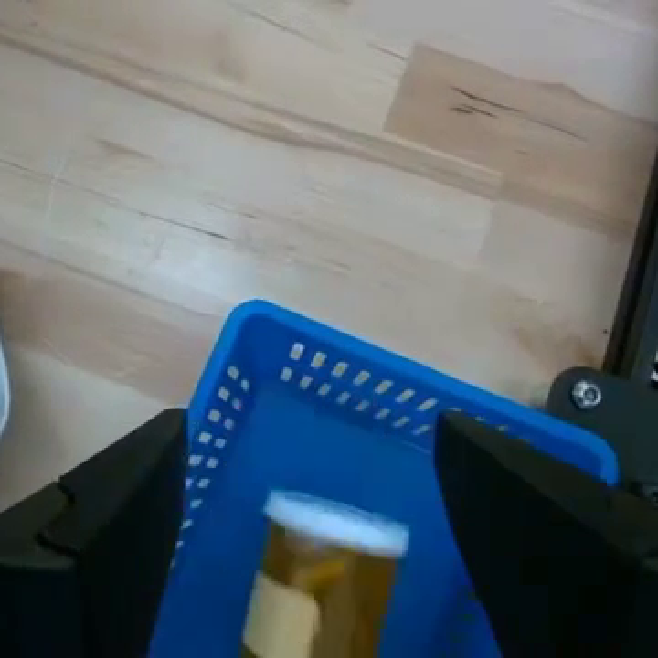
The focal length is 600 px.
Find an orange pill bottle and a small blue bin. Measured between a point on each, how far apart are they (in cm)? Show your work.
Orange pill bottle: pixel (324, 571), depth ≈ 16.4 cm
Small blue bin: pixel (382, 456), depth ≈ 21.6 cm
Offset across the image ≈ 3.4 cm
Depth offset = 21.6 - 16.4 = 5.2 cm
Distance = √(offset across the image² + depth offset²) = √(3.4² + 5.2²) = 6.2 cm
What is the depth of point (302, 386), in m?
0.211
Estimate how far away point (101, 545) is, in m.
0.064
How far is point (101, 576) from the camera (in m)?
0.064
